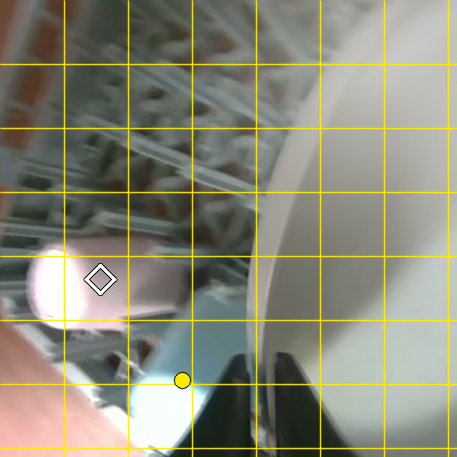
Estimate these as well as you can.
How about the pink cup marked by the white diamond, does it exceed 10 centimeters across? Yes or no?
no
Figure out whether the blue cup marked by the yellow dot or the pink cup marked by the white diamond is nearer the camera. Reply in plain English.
The blue cup, it seems.
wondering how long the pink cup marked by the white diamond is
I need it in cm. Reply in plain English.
Approximately 10.4 centimeters.
